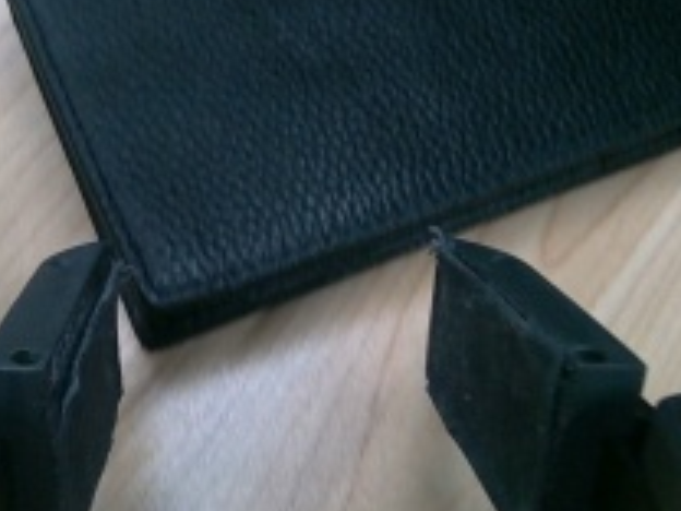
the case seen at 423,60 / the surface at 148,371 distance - 8.7 centimetres
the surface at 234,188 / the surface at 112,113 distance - 3.0 centimetres
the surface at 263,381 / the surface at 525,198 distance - 6.1 centimetres
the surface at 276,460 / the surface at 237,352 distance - 2.3 centimetres
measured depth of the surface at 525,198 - 14.4 centimetres
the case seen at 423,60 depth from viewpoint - 15.6 centimetres
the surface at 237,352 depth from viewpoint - 14.2 centimetres
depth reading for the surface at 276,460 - 13.1 centimetres
